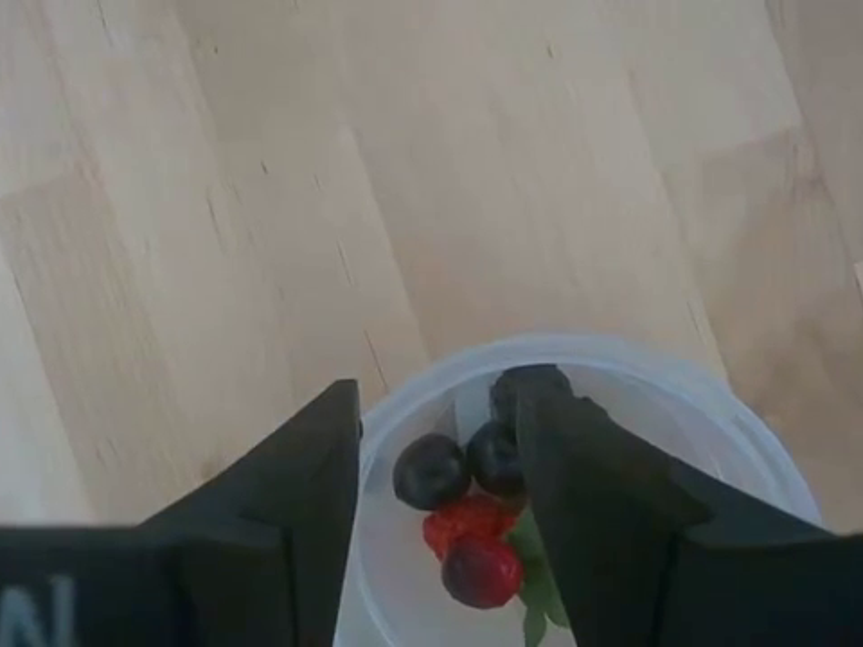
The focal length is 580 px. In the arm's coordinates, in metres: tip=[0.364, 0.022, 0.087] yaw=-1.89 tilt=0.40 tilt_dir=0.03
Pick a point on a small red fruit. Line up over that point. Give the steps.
Small red fruit: pixel (475, 514)
Going straight down, the gripper lands at: (459, 382)
Offset right in the image ≈ 0.005 m
Offset up in the image ≈ -0.040 m
Image right, in the arm's axes = (cos(yaw), sin(yaw)) = (cos(-1.89), sin(-1.89)) = (-0.314, -0.949)
Image up, in the arm's axes = (-sin(yaw), cos(yaw)) = (0.949, -0.314)
Move = offset right · image right + offset up · image up = 0.005 · (-0.314, -0.949) + (-0.040) · (0.949, -0.314) = (-0.040, 0.008) m
Goal = tip + move = (0.364, 0.022) + (-0.040, 0.008) = (0.324, 0.030) m
Distance to move = √((-0.040)² + 0.008²) = 0.041 m
Lined up already (within 0.02 m)? 0.041 ≥ 0.02, so no
